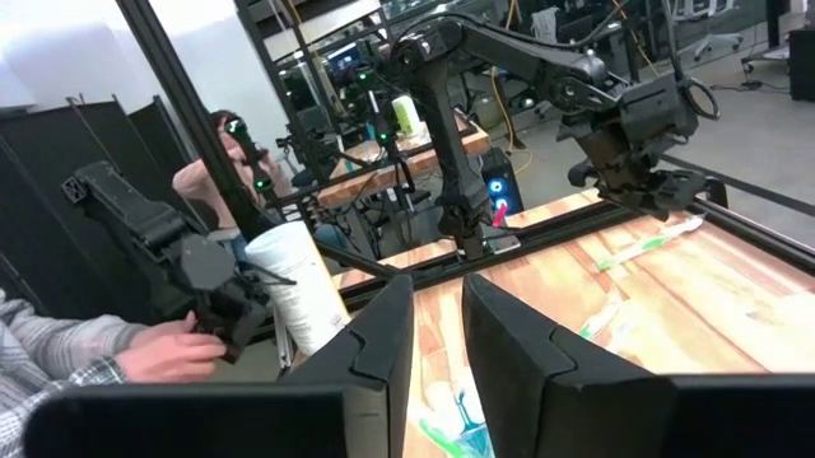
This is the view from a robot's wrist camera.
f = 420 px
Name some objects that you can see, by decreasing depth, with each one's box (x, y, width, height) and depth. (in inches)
black computer tower: [788, 29, 27, 73], 99.3 in
white paper towel roll: [246, 221, 104, 135], 26.5 in
green marker: [596, 216, 108, 56], 25.5 in
green marker: [578, 288, 45, 53], 21.3 in

